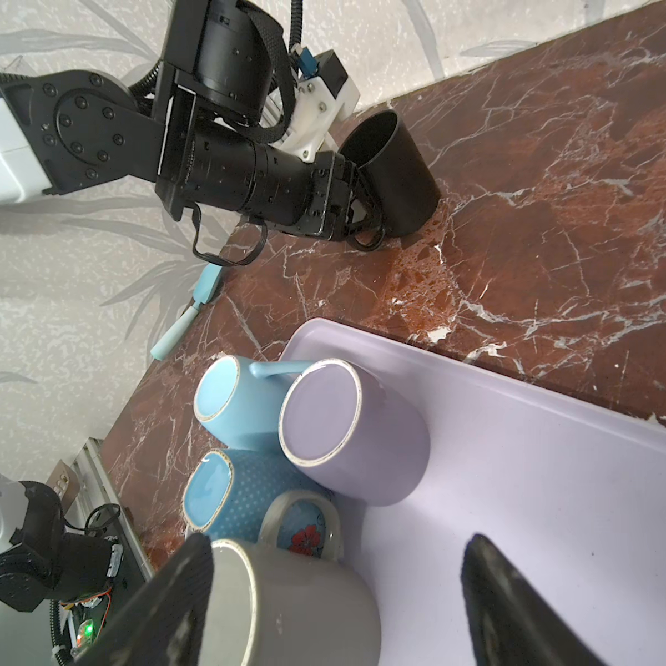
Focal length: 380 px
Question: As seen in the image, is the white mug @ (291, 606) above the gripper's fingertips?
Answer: No

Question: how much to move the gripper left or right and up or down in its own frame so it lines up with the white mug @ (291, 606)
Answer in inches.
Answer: 0.8 inches to the left / 5.0 inches down

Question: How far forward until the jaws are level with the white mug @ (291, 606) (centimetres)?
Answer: Approximately 5.8 centimetres

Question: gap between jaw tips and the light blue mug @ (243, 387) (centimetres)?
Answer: Approximately 22.3 centimetres

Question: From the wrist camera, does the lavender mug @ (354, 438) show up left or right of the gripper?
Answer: Right

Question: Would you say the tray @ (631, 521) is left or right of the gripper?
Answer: Right

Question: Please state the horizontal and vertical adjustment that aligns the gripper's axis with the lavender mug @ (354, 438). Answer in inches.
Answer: 0.7 inches to the right / 2.8 inches down

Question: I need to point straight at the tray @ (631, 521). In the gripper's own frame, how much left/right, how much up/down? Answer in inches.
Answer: 6.4 inches to the right / 3.4 inches down

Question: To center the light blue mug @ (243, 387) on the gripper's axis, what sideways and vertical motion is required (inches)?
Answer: 2.7 inches to the left / 3.3 inches down

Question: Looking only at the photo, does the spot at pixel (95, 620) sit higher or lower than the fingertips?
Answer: Lower

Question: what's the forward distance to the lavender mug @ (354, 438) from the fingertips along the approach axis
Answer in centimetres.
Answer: Approximately 12.0 centimetres

